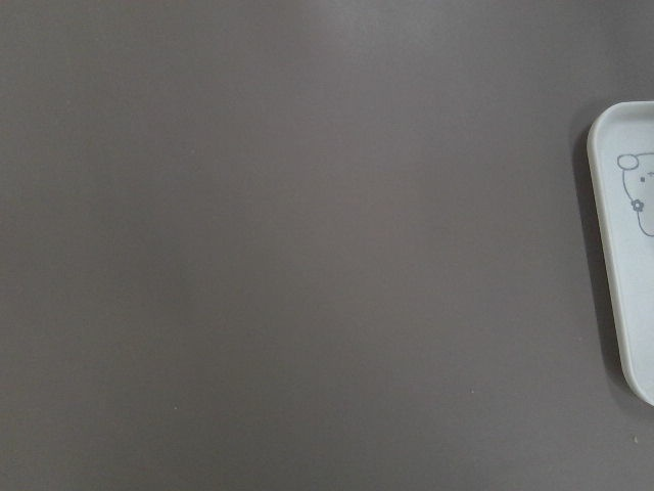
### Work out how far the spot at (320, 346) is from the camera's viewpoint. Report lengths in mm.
The estimated depth of the spot at (320, 346) from the camera is 304 mm.

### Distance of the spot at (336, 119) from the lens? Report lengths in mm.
The distance between the lens and the spot at (336, 119) is 321 mm.

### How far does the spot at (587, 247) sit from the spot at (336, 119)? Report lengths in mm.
The spot at (336, 119) and the spot at (587, 247) sit about 201 mm from each other.

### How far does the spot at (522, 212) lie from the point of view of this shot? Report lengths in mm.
The distance between the lens and the spot at (522, 212) is 337 mm.

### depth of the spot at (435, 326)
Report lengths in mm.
Seen from the camera, the spot at (435, 326) lies at a depth of 318 mm.

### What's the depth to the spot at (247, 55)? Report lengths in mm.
The spot at (247, 55) has a depth from the camera of 316 mm.

